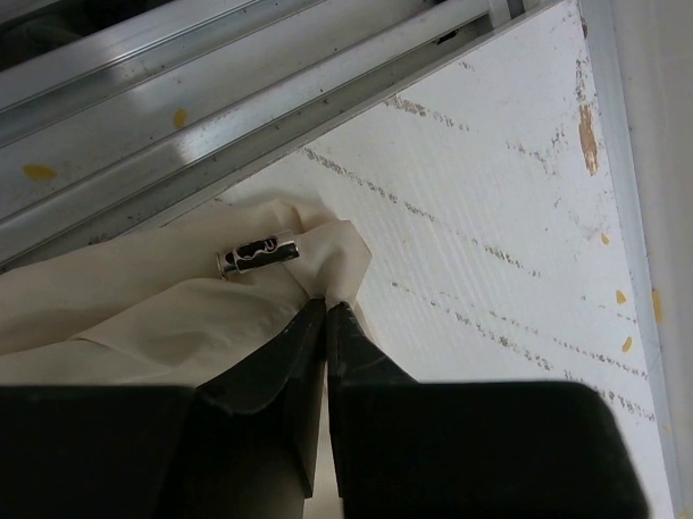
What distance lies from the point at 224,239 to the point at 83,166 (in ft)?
0.203

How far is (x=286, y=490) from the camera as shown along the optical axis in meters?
0.072

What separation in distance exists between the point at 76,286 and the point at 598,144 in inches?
8.19

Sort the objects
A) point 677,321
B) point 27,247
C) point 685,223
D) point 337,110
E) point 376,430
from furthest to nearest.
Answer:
1. point 677,321
2. point 685,223
3. point 337,110
4. point 27,247
5. point 376,430

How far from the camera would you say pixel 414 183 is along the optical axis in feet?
0.522

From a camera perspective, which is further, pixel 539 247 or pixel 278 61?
pixel 539 247

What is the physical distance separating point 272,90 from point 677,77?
176mm

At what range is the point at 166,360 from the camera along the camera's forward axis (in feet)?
0.444

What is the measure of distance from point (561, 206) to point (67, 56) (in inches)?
7.73

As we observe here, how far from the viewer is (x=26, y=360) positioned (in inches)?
4.76

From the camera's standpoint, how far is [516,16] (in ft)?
0.583

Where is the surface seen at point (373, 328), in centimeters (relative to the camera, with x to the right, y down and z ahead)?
(1.0, 2.6, 16.5)

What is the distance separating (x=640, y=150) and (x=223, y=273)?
0.214 meters

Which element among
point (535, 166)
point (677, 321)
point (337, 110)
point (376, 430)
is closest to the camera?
point (376, 430)

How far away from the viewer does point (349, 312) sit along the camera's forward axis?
0.420 ft

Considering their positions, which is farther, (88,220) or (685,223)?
(685,223)

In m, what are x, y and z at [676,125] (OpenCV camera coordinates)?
(0.153, -0.062, 0.202)

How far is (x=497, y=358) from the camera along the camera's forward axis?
197 millimetres

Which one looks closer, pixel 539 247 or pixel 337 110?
pixel 337 110

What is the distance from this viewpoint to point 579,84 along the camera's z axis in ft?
0.598

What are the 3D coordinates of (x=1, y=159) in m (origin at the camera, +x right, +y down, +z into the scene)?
(-0.111, -0.032, 0.142)

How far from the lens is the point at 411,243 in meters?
0.164

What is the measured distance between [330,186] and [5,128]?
0.346ft
